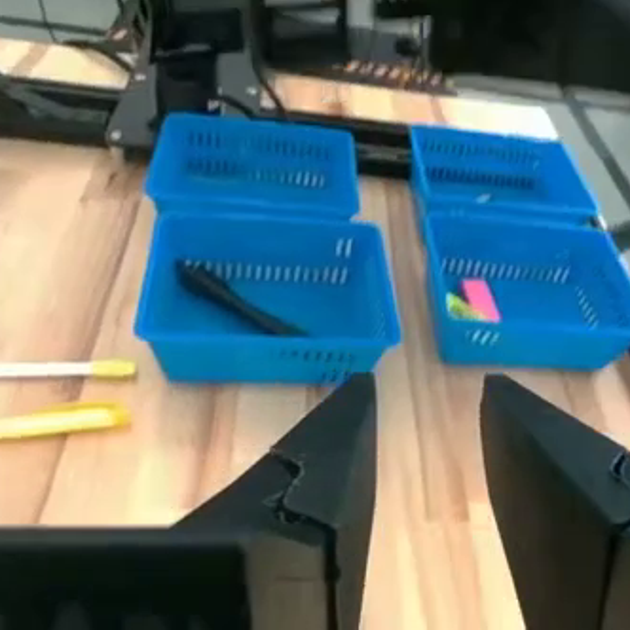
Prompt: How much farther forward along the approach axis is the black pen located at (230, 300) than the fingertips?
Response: about 29.4 centimetres

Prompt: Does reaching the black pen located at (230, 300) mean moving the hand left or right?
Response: left

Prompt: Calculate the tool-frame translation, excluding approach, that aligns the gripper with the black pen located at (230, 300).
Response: 11.0 centimetres left, 9.5 centimetres down

